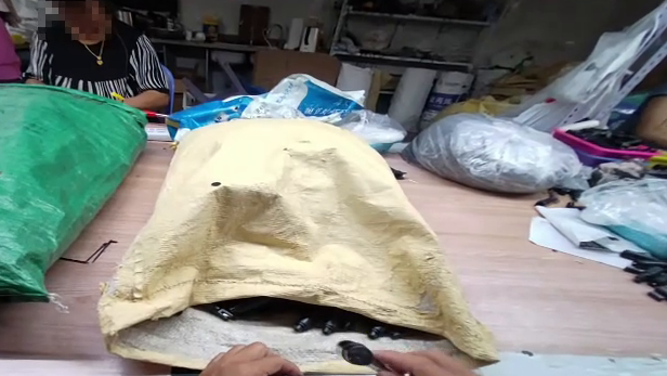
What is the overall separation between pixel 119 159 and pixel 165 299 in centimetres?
46.9

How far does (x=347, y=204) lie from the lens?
51.8 centimetres

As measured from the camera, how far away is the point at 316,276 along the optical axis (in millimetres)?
404

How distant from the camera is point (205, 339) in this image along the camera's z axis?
335 mm

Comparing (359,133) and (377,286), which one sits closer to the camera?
(377,286)

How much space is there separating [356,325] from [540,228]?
2.033 feet

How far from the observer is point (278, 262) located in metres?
0.412

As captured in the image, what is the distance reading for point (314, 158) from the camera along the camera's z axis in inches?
20.78

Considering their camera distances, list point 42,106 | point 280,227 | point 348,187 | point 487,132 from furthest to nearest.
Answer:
point 487,132 > point 42,106 > point 348,187 > point 280,227

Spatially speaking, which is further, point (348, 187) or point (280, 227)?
point (348, 187)

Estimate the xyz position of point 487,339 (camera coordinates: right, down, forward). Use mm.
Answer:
(181, 236, 408)

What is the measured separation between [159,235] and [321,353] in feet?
0.864

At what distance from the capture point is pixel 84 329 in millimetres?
302

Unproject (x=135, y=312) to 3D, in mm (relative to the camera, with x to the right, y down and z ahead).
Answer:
(-191, 158, 275)

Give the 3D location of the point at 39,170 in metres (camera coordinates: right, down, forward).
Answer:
(-0.399, -0.041, 0.406)

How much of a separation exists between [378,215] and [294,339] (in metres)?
0.248

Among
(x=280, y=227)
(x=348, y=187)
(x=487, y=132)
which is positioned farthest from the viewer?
(x=487, y=132)

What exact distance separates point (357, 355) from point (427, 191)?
31.44 inches

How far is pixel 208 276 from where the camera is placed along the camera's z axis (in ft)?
1.309

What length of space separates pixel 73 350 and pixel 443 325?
0.448 metres

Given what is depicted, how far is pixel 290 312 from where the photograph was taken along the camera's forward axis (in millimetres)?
408

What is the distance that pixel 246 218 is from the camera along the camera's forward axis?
1.409 feet
